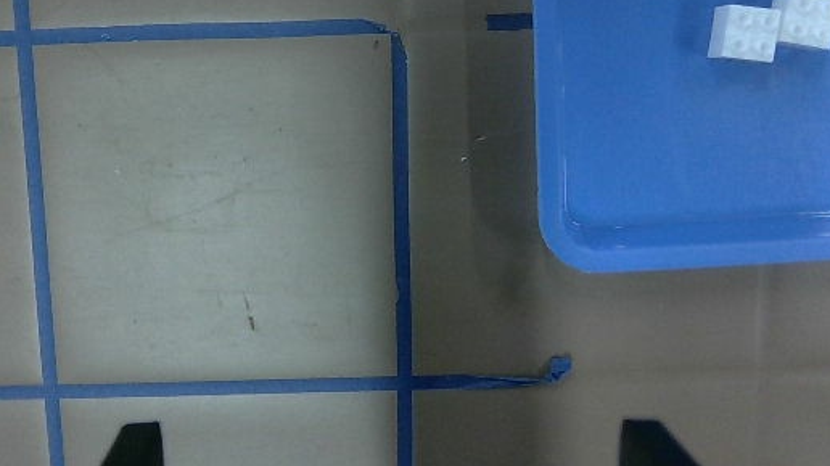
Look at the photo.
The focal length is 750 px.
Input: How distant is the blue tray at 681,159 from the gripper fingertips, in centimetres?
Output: 39cm
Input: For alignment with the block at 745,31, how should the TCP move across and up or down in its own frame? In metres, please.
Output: right: 0.23m, up: 0.10m
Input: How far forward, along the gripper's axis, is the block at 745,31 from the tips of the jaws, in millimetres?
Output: 311mm
